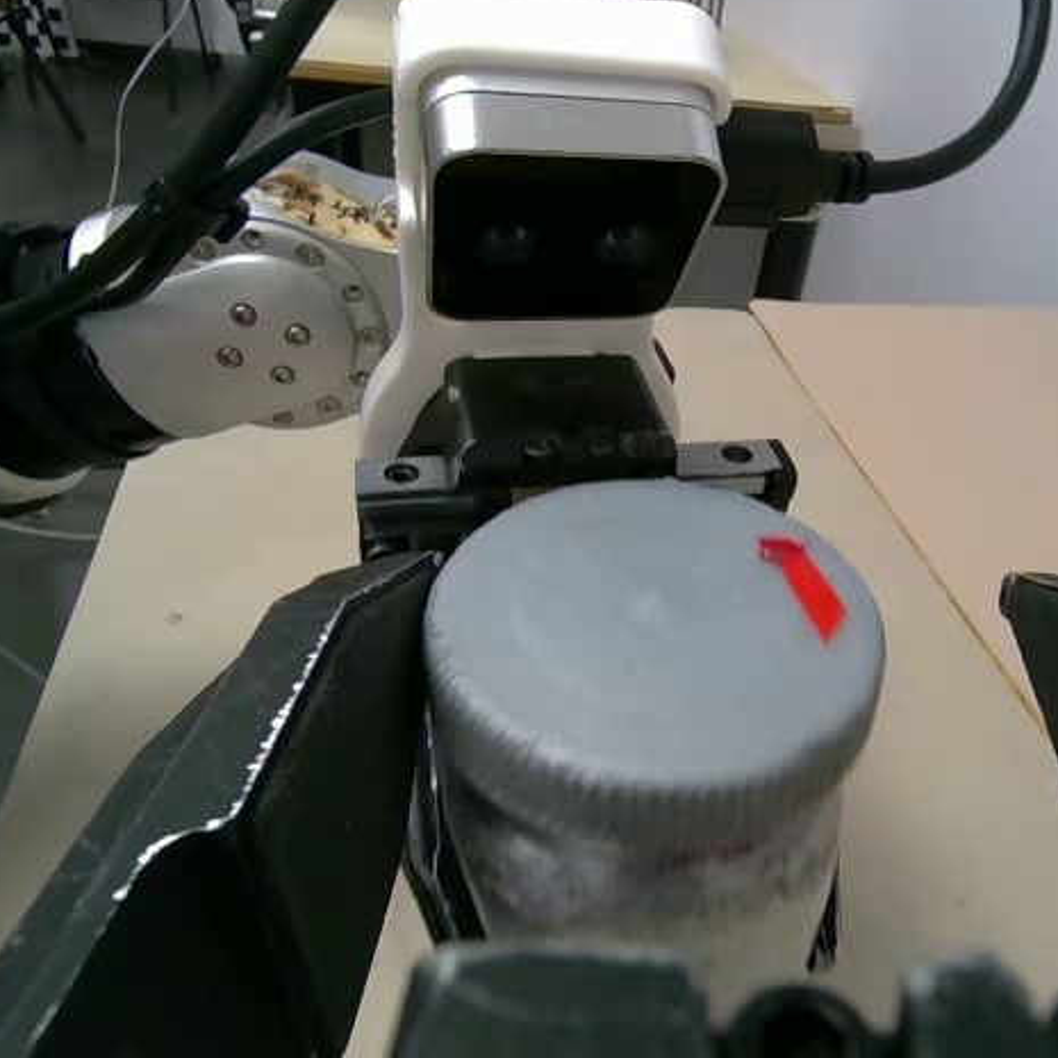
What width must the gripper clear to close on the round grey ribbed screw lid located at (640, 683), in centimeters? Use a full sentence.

The real-world width of the round grey ribbed screw lid located at (640, 683) is close to 4.5 cm.

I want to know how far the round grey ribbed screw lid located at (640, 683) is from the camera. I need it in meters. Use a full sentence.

Seen from the camera, the round grey ribbed screw lid located at (640, 683) lies at a depth of 0.084 m.

